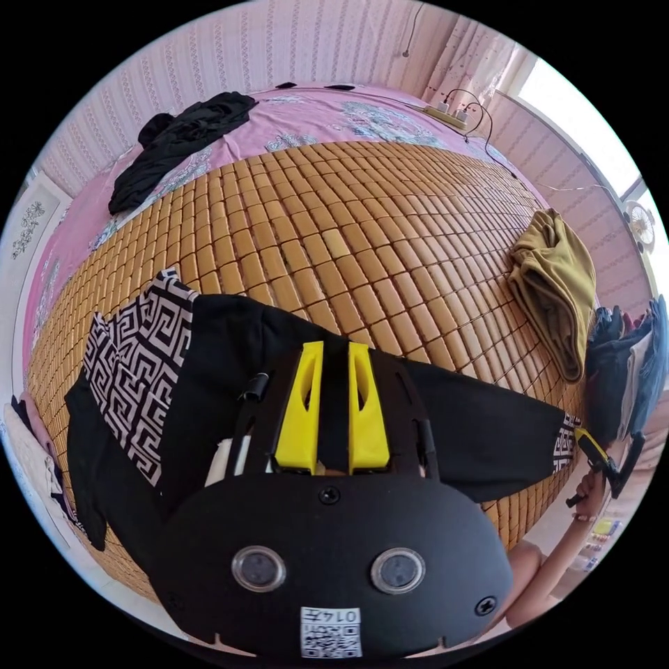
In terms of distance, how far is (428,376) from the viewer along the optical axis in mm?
168

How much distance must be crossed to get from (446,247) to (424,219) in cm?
5.0

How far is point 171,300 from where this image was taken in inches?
5.99

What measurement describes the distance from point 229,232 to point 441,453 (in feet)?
1.067

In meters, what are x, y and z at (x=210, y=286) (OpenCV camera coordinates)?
(-0.130, -0.057, 0.173)

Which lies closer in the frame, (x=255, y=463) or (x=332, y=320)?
(x=255, y=463)

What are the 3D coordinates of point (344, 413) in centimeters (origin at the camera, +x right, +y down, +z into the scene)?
(0.6, 5.8, 15.2)

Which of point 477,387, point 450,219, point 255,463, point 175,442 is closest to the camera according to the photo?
point 255,463

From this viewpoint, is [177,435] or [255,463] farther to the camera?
[177,435]

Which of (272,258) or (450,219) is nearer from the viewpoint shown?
(272,258)

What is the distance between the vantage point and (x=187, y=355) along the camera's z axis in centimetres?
14.8

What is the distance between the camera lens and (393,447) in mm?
64

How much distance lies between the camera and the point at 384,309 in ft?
0.604

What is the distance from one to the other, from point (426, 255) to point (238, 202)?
24.8 cm

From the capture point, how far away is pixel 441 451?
151mm

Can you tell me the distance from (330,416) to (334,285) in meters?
0.119

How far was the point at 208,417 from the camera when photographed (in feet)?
0.455

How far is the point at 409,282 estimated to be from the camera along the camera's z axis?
0.635 ft

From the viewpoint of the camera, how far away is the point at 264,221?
195mm

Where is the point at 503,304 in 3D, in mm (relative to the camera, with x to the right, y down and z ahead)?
(224, -49, 205)

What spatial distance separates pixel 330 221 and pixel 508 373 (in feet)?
0.917

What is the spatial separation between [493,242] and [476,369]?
217 mm

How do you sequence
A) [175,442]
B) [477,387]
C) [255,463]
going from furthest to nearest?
[477,387], [175,442], [255,463]
